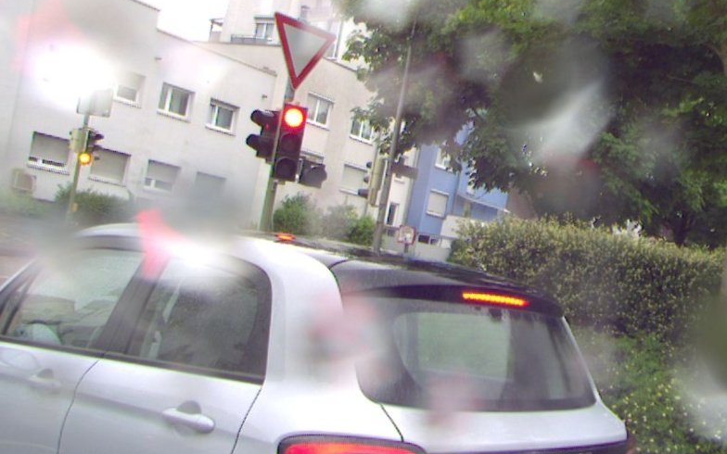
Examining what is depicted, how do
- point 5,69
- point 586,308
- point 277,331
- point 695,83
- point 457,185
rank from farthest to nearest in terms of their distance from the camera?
point 457,185, point 5,69, point 586,308, point 695,83, point 277,331

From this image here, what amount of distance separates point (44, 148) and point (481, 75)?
24.9 metres

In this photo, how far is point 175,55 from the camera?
41446 millimetres

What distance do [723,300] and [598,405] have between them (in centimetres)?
528

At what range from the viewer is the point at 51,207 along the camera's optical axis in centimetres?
3503

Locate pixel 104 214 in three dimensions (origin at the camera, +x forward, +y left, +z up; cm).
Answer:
(3548, 944, 39)

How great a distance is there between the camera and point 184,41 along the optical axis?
4156 centimetres

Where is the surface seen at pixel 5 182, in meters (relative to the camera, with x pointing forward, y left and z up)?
(36.47, 13.25, 1.56)

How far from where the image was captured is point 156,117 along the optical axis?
41.0m

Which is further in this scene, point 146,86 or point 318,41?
point 146,86

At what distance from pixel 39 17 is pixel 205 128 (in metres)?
8.69

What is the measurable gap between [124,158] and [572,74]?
3352cm

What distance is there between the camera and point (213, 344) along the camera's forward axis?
3.18 m

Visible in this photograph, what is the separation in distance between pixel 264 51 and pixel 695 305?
39846 millimetres

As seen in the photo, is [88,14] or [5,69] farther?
[88,14]

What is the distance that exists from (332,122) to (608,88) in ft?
129

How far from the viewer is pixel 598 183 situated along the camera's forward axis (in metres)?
17.3

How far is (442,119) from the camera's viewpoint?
59.1ft

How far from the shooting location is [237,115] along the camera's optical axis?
4454 cm

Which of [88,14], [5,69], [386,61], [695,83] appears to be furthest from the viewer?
[88,14]

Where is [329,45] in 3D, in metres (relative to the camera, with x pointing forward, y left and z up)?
(10.60, 0.35, 1.96)

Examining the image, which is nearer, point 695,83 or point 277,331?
point 277,331

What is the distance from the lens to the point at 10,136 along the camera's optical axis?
119 ft
